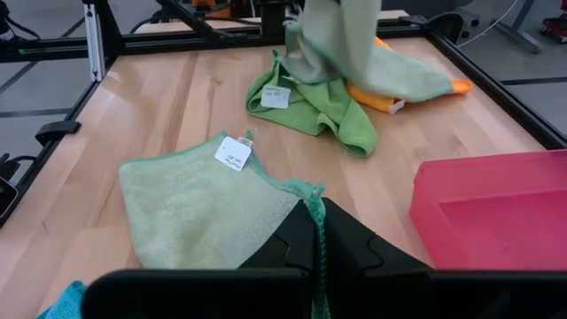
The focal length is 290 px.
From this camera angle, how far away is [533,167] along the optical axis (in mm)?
321

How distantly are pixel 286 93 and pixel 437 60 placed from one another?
351 mm

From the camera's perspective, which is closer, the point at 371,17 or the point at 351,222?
the point at 351,222

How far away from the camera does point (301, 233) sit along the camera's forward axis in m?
0.075

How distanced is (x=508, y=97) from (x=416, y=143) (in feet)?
0.642

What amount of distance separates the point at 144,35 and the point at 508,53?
2884 mm

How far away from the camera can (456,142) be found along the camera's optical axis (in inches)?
16.62

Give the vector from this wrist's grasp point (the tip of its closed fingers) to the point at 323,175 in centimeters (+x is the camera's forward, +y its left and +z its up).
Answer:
(27.3, -4.1, -0.2)

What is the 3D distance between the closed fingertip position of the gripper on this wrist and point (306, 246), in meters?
0.042

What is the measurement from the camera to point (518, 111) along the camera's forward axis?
44.9 centimetres

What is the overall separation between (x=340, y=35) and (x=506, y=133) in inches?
11.57

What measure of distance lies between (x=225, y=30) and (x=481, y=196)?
60.8 centimetres

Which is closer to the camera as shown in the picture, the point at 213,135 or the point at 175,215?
the point at 175,215

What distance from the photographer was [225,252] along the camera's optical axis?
0.990 ft

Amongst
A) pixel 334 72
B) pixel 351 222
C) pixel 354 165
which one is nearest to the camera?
pixel 351 222

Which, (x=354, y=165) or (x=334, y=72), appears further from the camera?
(x=334, y=72)

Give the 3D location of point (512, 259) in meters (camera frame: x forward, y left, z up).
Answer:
(0.295, -0.237, -0.103)

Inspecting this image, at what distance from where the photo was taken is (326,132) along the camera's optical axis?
1.451 ft

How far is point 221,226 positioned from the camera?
1.064 feet

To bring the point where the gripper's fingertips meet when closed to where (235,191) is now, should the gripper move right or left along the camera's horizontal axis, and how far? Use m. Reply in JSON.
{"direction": "left", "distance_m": 0.073}

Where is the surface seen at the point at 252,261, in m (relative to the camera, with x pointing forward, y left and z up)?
(0.061, 0.007, -0.022)

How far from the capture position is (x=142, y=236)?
0.321 meters

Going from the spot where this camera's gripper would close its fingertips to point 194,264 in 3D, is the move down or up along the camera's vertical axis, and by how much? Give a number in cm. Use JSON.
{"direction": "down", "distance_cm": 8.8}

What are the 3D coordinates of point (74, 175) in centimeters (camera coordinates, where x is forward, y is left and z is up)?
(39.0, 28.9, -2.0)

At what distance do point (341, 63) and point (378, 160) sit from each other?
169 millimetres

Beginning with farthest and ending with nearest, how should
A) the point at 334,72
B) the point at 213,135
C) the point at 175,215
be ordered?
1. the point at 334,72
2. the point at 213,135
3. the point at 175,215

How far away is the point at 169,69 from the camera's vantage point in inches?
23.36
